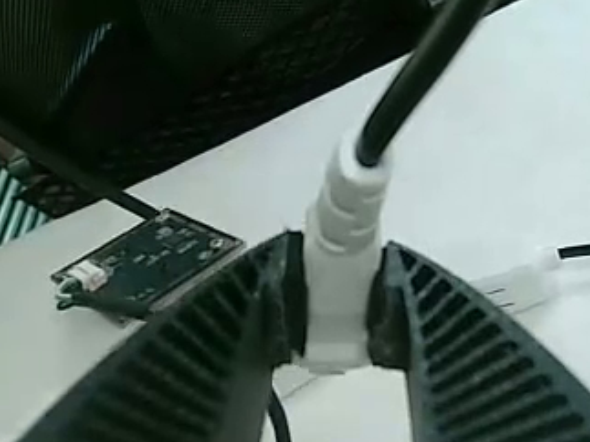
Let me know the depth of the white plug at pixel 346,210. Reply in plain English.
=> 0.121 m from the camera.
In the actual world, the white plug at pixel 346,210 is how far from the point at 159,110? Reply in plain English.
=> Somewhere around 0.646 m.
Can you see whether the point at 351,326 or the point at 15,327 is farther from the camera? Reply in plain English.
=> The point at 15,327 is the more distant one.
How far back from the lens is the point at 537,251? Reply in plain English.
=> That's 0.322 m.
Next: depth of the point at 159,110 minus depth of the point at 572,333. Reply in plain English.
=> About 0.454 m further away.
Is the point at 212,84 nearer to the point the photo was taken from than the point at 333,335?
=> No
